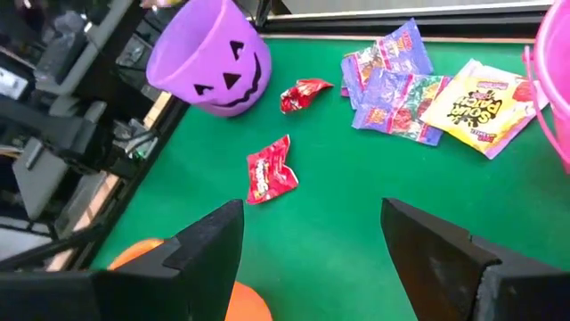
What should the robot do to move the red packet @ <273, 181> to where the purple packet @ <401, 94> is? Give the distances along the camera's left/right, up/down and forward/back. In inches, please. Answer: 5.5 right; 3.8 up; 2.2 back
Answer right or left: where is the red packet @ <273, 181> relative to the yellow packet @ <482, 111> in the photo? Answer: left
To land on the red packet @ <273, 181>, should the yellow packet @ <482, 111> move up or down on screen? Answer: down
